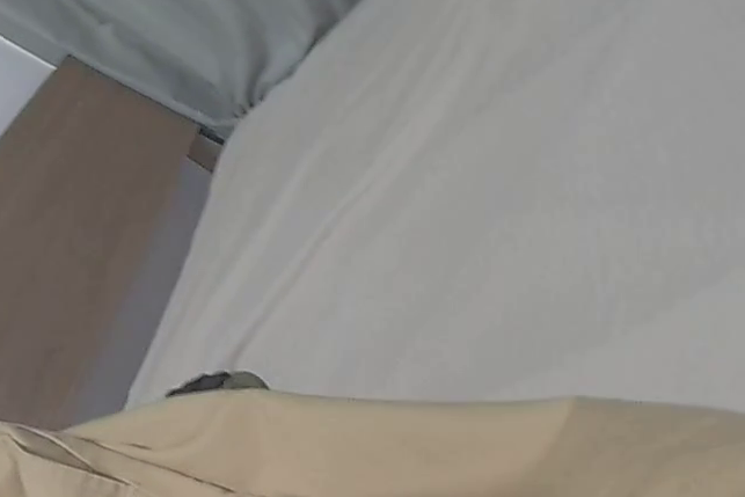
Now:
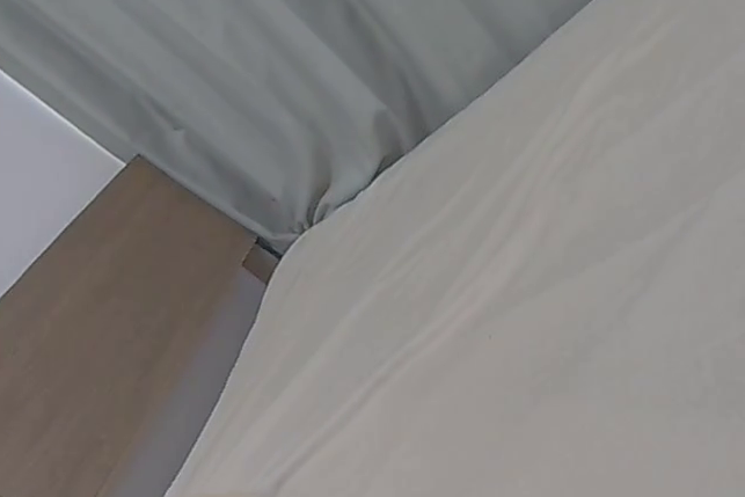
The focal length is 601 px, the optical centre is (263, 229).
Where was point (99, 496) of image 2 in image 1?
[65, 401]
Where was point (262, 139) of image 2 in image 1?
[191, 22]
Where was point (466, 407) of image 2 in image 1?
[413, 238]
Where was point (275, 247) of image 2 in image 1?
[217, 133]
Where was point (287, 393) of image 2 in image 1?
[238, 266]
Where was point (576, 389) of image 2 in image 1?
[524, 197]
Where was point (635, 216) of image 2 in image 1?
[571, 22]
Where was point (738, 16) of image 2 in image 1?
out of view
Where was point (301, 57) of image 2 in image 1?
out of view
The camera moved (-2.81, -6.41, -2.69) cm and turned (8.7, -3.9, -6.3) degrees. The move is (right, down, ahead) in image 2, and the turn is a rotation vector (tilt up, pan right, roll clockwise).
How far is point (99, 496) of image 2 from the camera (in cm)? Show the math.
In image 1: (65, 401)
Lens distortion: too large to triangulate
Estimated depth ~ 104.6 cm
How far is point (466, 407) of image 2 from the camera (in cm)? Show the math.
In image 1: (413, 238)
Lens distortion: too large to triangulate
Estimated depth ~ 54.2 cm
